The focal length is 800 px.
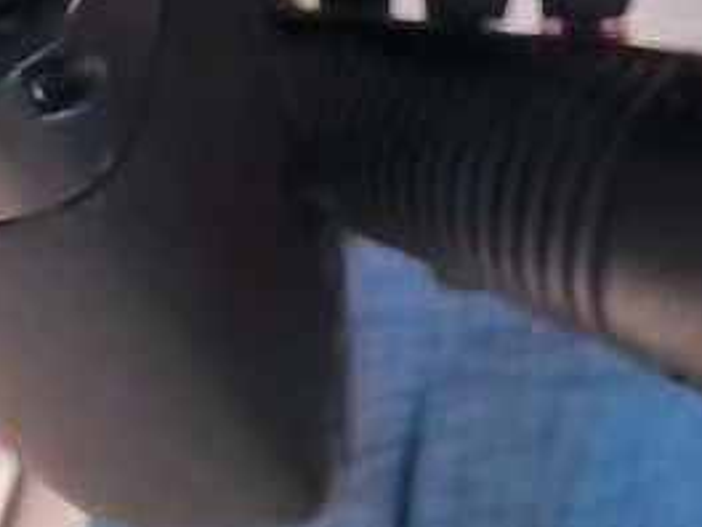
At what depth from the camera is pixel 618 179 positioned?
77 millimetres

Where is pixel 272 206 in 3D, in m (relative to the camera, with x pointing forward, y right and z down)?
(0.081, -0.008, -0.006)

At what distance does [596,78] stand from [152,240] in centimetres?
4.7

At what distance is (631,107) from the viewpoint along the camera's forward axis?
77 millimetres

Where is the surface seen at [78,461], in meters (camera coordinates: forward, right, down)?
(0.088, -0.028, 0.020)

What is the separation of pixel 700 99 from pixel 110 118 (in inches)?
2.12

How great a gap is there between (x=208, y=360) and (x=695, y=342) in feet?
0.151

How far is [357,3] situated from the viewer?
0.109m

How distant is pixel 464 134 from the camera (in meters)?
0.086

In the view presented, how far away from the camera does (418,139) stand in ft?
0.292

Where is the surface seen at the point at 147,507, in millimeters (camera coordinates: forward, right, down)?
(94, -23, 26)

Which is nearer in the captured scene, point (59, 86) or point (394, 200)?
point (59, 86)

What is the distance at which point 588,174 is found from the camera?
78mm

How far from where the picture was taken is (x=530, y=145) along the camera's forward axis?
82 mm

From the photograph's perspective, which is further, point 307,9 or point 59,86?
point 307,9

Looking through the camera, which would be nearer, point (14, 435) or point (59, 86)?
point (59, 86)

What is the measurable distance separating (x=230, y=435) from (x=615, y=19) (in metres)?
0.072

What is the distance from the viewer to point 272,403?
0.293 ft

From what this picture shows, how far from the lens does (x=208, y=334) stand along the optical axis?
78 millimetres
